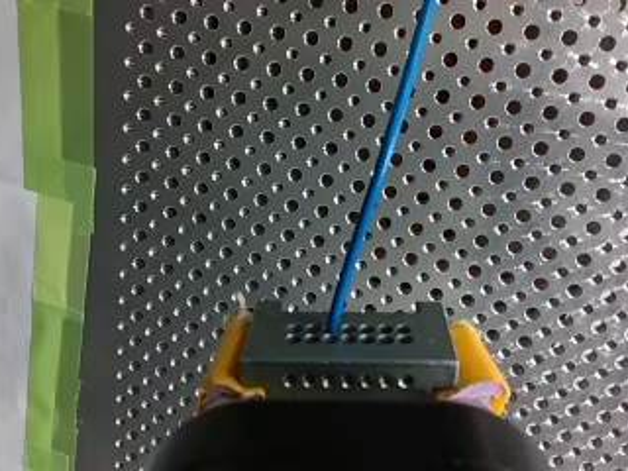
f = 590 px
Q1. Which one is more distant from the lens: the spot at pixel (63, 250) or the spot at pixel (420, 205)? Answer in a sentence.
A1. In this photo, of the spot at pixel (63, 250) and the spot at pixel (420, 205), the more distant one is the spot at pixel (63, 250).

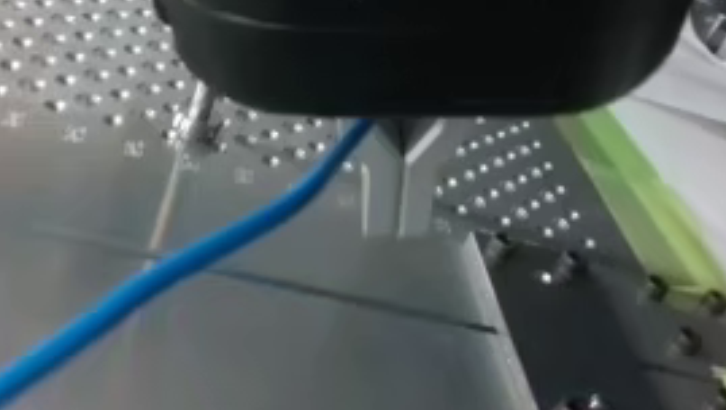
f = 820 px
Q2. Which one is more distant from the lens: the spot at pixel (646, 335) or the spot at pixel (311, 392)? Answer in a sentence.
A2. In this photo, of the spot at pixel (646, 335) and the spot at pixel (311, 392), the more distant one is the spot at pixel (646, 335).

